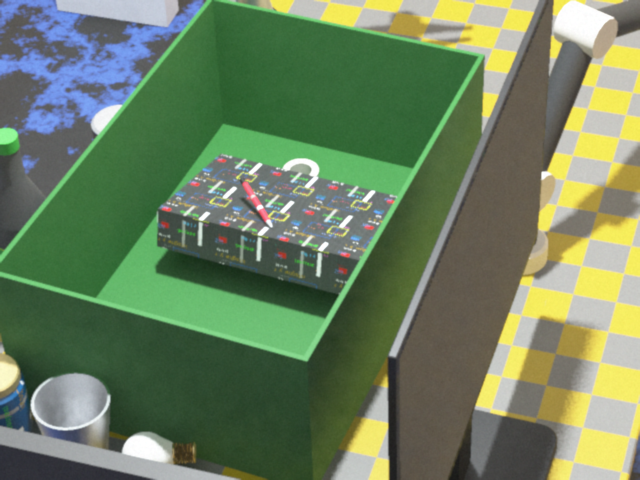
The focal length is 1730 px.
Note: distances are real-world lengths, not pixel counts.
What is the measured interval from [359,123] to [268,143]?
0.149 m

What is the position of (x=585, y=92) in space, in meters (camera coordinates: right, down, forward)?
(0.394, -0.219, 2.563)

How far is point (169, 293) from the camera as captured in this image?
2.264m

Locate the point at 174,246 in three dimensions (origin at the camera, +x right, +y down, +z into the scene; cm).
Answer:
(-19.0, 0.8, 225.1)

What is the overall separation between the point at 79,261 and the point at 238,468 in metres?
0.355

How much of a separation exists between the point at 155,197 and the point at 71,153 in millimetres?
1188

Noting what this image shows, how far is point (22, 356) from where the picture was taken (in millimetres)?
2062

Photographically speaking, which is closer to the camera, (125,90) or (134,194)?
(134,194)

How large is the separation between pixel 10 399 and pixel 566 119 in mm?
769

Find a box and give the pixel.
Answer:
(297, 213)

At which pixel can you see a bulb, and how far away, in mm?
(159, 449), 2005 mm

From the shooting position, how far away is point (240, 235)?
2.203 meters

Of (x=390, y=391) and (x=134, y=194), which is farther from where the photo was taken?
(x=134, y=194)

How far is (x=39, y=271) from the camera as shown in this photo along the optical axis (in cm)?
209.3

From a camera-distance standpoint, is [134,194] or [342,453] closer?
[342,453]

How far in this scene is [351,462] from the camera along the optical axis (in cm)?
204.1

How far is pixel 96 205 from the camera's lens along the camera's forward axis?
7.209ft

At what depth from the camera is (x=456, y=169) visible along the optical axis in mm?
2272

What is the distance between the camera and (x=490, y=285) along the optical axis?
1.855 metres
